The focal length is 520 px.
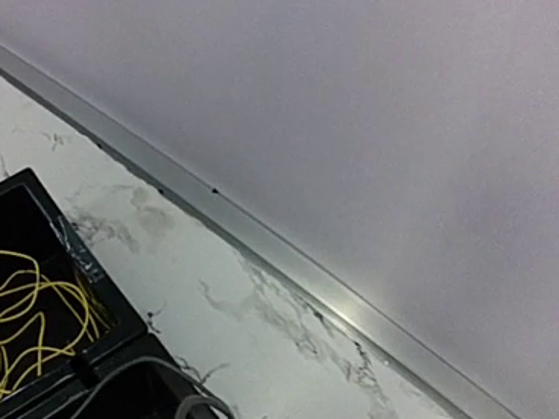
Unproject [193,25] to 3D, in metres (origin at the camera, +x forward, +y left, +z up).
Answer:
(0.289, 0.047, 0.107)

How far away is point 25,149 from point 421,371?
1.079ft

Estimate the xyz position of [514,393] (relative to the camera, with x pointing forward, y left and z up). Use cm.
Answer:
(30.1, -15.4, -11.3)

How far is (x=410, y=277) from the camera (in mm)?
307

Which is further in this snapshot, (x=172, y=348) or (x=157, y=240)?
(x=157, y=240)

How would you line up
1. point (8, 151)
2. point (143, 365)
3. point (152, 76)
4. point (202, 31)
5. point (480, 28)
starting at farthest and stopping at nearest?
point (8, 151) > point (152, 76) > point (202, 31) > point (143, 365) > point (480, 28)

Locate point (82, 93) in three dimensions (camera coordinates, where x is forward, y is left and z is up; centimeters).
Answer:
(41.4, 16.3, 10.1)

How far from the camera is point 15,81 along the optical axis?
0.419m

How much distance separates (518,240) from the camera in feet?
0.785

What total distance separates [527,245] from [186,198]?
0.233 metres

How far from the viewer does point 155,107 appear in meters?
0.365

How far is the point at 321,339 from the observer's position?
12.42 inches

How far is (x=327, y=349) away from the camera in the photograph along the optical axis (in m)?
0.312

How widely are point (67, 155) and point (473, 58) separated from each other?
0.966 feet

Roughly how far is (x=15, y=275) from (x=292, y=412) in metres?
0.187

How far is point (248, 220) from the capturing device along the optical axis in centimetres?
37.3

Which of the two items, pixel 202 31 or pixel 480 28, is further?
pixel 202 31

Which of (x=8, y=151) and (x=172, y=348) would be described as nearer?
(x=172, y=348)

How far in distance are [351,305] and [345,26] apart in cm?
18.8

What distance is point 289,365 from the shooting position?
303mm

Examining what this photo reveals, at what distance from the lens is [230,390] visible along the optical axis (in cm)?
28.7

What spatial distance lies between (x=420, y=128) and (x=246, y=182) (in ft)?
0.476

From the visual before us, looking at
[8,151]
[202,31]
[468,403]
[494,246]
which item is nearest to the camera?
[494,246]
